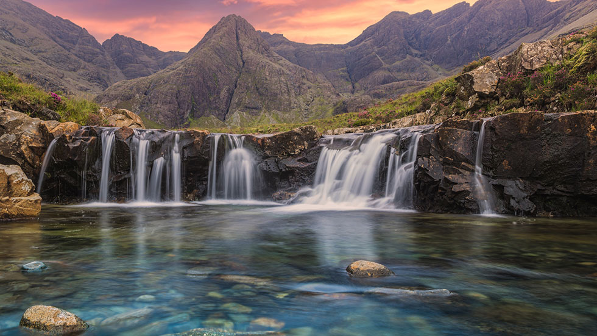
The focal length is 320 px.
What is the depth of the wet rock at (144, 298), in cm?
435.9
